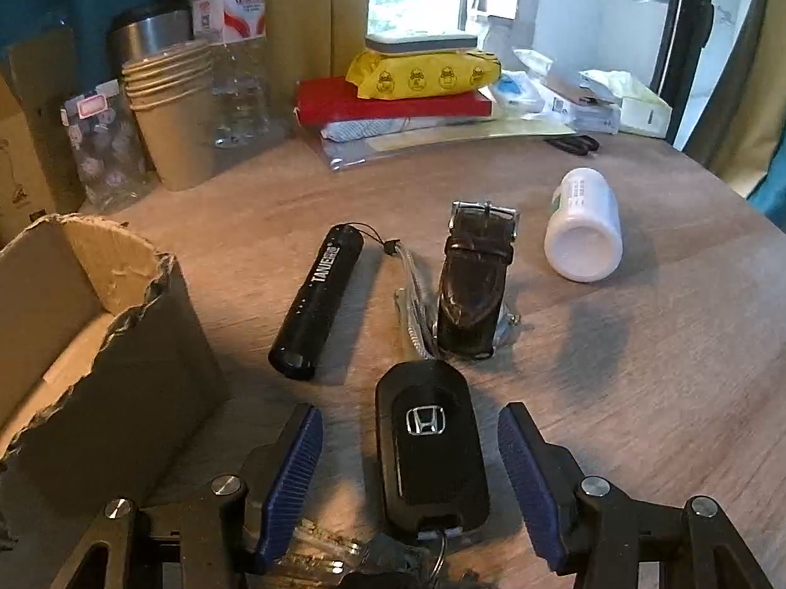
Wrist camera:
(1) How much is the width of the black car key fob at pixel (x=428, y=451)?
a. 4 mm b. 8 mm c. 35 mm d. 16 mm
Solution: c.
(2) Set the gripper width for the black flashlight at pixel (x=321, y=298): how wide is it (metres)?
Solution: 0.020 m
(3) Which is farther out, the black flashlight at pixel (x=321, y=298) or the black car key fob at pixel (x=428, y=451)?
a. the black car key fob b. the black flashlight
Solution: b.
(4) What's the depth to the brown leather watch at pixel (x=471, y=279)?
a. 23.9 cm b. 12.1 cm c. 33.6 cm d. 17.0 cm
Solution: b.
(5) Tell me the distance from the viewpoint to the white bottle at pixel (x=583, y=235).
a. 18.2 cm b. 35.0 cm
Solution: a.
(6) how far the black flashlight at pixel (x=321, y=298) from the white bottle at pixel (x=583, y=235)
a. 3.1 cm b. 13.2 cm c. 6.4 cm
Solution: b.
